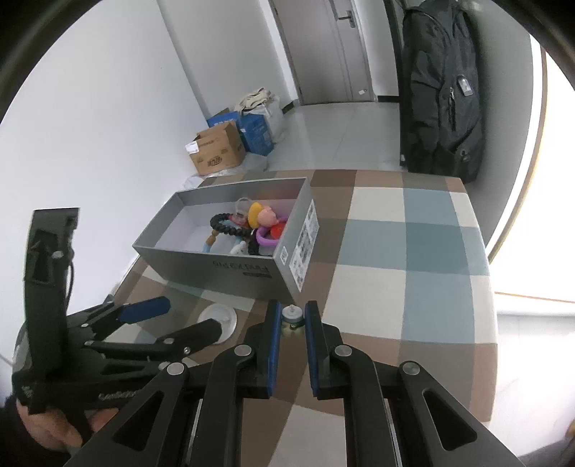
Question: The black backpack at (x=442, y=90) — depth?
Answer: 0.233 m

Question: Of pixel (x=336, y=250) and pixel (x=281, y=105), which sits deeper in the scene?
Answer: pixel (x=281, y=105)

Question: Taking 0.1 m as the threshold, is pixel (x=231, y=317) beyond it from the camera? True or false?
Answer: true

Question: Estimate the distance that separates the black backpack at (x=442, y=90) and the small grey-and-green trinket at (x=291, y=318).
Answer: 0.409 m

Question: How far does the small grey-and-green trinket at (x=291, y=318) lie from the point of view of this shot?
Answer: 0.113 m

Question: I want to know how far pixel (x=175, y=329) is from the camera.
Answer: 0.190 m

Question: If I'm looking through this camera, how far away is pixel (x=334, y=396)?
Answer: 0.064 m

